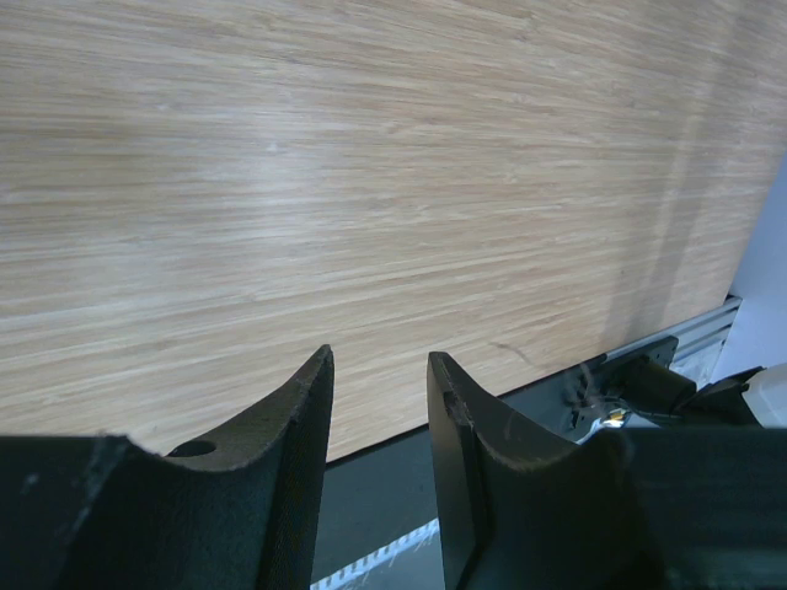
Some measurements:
Along the gripper's pointing direction, the black base rail at (x=394, y=492) lies ahead of the fingertips by 1.7 inches.
